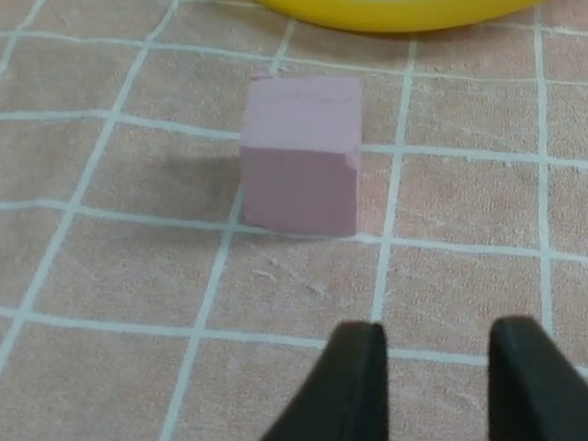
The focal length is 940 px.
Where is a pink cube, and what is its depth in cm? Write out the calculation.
Position in the image: (300, 146)
Edge pixels: (295, 233), (304, 77)
Size in the image = sqrt((304 - 295)^2 + (233 - 77)^2) = 156 px
Physical size ≈ 4.7 cm
Depth = focal length * physical size / size in the image = 940 * 4.7 / 156 = 28.3 cm
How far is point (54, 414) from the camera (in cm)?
23.8
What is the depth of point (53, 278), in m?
0.27
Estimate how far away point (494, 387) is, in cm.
10.7
